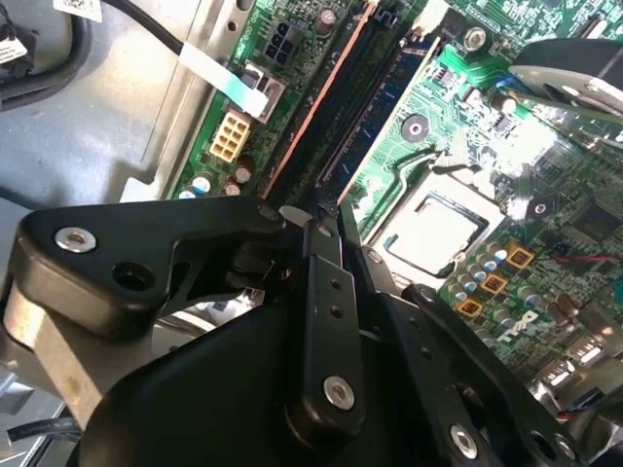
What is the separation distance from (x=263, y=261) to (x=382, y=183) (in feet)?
0.29

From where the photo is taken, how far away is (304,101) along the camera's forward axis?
151mm

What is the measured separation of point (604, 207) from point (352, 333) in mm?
171

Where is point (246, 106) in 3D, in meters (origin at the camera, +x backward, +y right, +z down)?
(-0.139, -0.023, -0.046)

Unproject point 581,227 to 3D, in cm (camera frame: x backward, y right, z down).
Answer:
(-18.8, 13.4, -0.3)

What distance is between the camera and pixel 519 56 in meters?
0.13

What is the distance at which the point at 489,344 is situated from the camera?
0.724 feet

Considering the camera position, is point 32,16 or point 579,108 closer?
point 579,108

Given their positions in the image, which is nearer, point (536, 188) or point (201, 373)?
point (201, 373)

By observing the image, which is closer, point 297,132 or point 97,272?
point 97,272

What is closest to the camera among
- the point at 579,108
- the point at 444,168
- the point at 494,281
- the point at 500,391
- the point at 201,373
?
the point at 201,373

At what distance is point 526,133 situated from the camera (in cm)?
16.6

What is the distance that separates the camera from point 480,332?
0.722 feet

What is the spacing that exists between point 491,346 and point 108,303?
22.0cm

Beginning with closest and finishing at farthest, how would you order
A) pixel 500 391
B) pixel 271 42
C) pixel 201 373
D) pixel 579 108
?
pixel 201 373
pixel 500 391
pixel 579 108
pixel 271 42

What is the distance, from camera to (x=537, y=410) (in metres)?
0.09

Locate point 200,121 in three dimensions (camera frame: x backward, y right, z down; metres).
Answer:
(-0.173, -0.050, -0.050)

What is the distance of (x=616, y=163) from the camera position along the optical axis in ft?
0.57

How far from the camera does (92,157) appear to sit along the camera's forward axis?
7.40 inches

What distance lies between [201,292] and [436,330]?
0.07 metres

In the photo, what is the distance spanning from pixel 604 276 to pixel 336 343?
19.9 centimetres

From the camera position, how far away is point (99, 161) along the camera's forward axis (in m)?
0.19

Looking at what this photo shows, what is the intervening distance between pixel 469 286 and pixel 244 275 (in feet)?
0.45
